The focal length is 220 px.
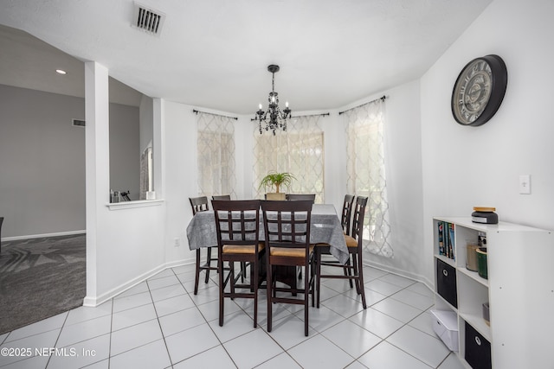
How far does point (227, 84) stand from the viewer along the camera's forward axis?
290 centimetres

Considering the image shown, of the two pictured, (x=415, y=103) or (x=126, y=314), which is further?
(x=415, y=103)

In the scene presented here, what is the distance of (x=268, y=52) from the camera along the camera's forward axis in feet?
7.15

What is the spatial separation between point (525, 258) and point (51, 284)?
173 inches

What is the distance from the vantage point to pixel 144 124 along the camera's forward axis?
4359 millimetres

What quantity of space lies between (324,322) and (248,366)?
770mm

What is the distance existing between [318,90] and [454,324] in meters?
2.89

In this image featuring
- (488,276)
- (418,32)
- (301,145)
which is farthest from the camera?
(301,145)

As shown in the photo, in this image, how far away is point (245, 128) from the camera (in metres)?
4.14

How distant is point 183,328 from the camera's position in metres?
1.84

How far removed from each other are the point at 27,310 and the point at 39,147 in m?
4.19

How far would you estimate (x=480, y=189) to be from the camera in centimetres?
175

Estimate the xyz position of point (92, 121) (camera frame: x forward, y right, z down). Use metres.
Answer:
(2.29, -1.95, -0.67)

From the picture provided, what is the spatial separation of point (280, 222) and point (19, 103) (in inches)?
246

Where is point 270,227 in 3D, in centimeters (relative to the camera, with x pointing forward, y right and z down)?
(207, -6, 41)

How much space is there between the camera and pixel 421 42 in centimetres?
206

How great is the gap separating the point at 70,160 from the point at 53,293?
149 inches

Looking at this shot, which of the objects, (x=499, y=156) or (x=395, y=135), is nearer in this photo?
(x=499, y=156)

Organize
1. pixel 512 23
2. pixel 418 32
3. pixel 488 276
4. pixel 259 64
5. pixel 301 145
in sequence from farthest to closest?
pixel 301 145
pixel 259 64
pixel 418 32
pixel 512 23
pixel 488 276

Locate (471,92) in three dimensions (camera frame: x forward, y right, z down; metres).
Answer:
(1.75, 1.57, -0.75)

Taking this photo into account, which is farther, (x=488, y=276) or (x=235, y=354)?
(x=235, y=354)

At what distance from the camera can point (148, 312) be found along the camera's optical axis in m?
2.10

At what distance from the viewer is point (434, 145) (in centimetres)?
244
